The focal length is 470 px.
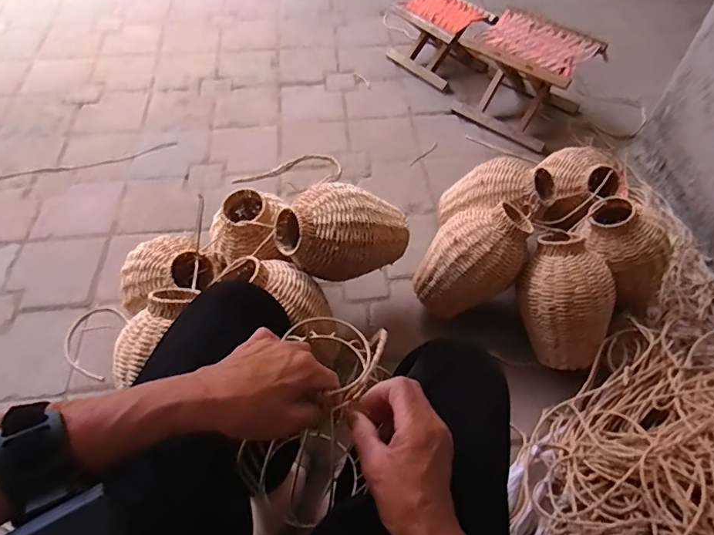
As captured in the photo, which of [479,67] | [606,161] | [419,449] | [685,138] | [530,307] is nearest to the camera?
[419,449]

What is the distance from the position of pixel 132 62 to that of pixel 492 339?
4.995ft

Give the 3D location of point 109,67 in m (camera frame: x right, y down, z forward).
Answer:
(-0.835, -0.676, 1.652)

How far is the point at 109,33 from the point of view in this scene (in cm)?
177.1

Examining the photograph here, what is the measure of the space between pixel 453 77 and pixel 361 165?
52.2 centimetres

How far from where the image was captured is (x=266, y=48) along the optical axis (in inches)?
68.37

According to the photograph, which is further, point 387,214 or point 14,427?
point 387,214

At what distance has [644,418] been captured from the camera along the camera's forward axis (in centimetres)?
83.2

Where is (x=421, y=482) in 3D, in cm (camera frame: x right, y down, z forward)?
(4.7, 15.6, 33.3)

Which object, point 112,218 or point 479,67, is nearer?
point 112,218

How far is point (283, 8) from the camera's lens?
1.867 m

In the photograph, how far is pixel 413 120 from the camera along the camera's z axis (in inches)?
58.70

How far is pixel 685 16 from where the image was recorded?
179.0 centimetres

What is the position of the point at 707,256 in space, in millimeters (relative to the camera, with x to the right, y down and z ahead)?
(881, -28, 1133)

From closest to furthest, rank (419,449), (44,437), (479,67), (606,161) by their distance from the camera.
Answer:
1. (44,437)
2. (419,449)
3. (606,161)
4. (479,67)

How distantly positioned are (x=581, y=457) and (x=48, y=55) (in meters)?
2.050

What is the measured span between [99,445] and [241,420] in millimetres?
84

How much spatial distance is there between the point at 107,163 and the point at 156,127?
18.2 centimetres

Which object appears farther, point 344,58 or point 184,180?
point 344,58

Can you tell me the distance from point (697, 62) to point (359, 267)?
3.321ft

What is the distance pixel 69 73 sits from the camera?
1635 millimetres

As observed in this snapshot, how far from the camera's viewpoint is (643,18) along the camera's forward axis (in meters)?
1.834

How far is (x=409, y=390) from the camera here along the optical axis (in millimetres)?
368
